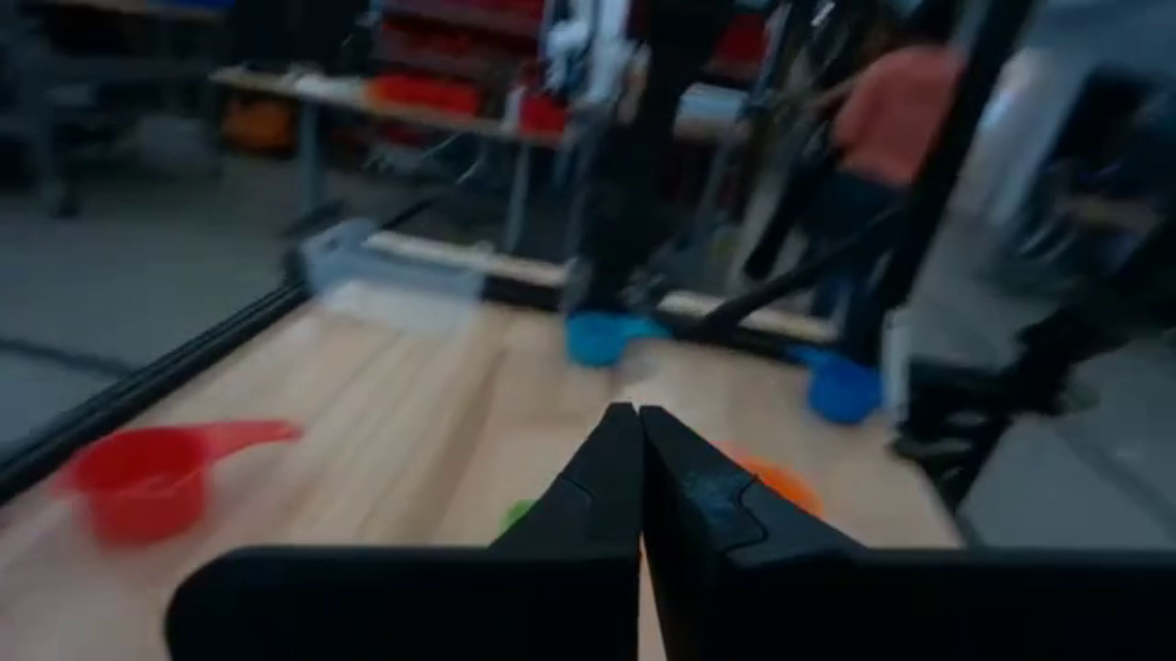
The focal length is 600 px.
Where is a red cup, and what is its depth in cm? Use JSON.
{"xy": [136, 474], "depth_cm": 40.8}
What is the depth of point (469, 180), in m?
3.77
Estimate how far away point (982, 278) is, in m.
4.89
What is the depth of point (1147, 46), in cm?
427.7
